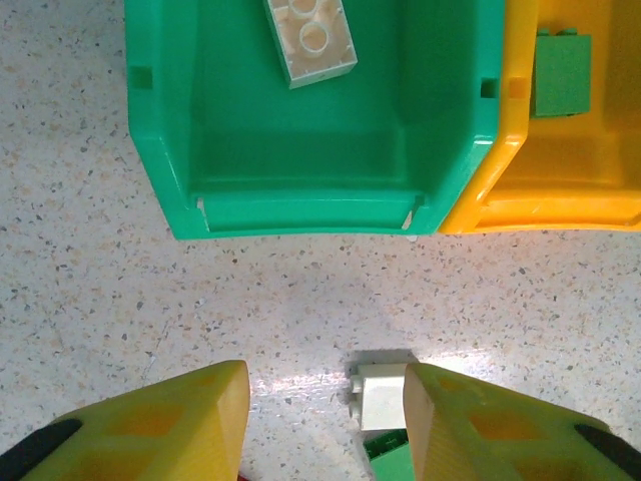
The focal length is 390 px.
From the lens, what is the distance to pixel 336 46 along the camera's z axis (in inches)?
6.84

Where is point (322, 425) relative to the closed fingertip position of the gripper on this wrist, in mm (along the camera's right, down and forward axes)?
(0, 73, 132)

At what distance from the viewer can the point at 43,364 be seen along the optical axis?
19.9 centimetres

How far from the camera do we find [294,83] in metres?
0.181

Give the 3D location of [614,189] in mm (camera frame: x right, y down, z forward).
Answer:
(139, -24, 182)

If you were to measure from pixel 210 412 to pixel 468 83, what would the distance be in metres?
0.127

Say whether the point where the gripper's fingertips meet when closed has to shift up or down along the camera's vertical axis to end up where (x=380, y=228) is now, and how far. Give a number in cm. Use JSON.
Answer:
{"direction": "up", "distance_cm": 3.9}

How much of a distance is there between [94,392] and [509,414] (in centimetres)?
21.1

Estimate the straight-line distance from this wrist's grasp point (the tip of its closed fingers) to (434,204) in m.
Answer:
0.099

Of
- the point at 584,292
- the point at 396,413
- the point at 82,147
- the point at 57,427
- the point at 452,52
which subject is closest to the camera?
the point at 57,427

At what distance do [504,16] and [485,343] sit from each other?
0.176 metres

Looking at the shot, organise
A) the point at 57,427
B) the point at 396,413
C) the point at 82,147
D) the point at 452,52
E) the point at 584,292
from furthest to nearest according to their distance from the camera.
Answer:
the point at 584,292, the point at 396,413, the point at 82,147, the point at 452,52, the point at 57,427

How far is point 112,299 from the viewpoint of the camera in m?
0.199

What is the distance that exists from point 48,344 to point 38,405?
34 mm

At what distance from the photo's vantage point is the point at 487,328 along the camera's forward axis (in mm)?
232

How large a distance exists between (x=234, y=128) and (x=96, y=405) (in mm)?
151

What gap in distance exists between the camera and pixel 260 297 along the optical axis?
21.0 cm

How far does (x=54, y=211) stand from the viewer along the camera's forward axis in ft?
0.623

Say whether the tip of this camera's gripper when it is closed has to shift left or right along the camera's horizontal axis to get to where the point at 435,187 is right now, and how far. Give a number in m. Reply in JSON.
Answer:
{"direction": "right", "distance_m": 0.046}

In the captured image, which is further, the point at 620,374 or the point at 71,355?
the point at 620,374

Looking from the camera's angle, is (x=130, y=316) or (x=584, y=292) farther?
(x=584, y=292)

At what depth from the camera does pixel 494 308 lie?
9.09 inches

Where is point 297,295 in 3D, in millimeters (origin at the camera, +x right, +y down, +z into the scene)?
(-12, 30, 213)

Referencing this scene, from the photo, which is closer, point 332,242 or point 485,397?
point 485,397

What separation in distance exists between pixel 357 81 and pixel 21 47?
0.158 m

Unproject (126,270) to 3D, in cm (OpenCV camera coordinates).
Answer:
(-9.9, 1.5, 19.8)

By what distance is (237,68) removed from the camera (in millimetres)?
190
